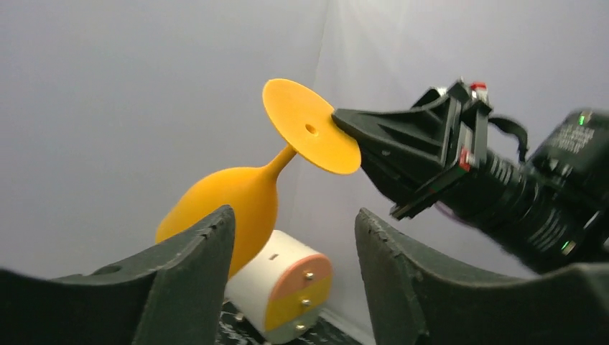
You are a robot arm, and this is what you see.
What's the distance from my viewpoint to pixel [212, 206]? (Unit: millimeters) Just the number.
226
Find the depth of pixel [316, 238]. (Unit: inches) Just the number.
39.7
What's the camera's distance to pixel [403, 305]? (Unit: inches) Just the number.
3.1
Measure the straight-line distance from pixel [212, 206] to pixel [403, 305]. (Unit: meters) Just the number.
0.173
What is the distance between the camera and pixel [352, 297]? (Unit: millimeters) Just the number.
940
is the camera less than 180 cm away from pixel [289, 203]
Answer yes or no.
Yes.
